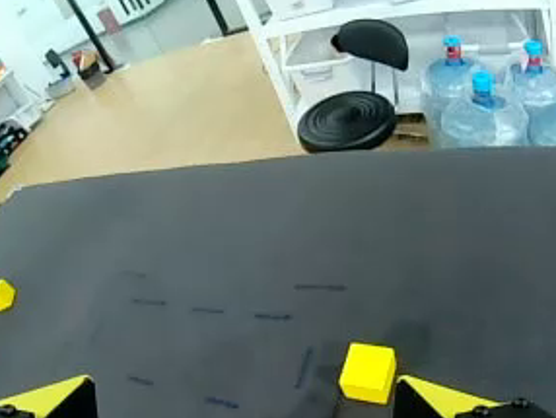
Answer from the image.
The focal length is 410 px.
### 0.3 metres: is the surface at x=366, y=397 farther than that from the camera?
No

### 9 metres: is the surface at x=74, y=45 farther than that from the camera?
No

### 0.2 metres: is the surface at x=65, y=362 farther than that from the camera?
Yes

### 0.7 metres: is the surface at x=329, y=6 farther than that from the camera?
Yes

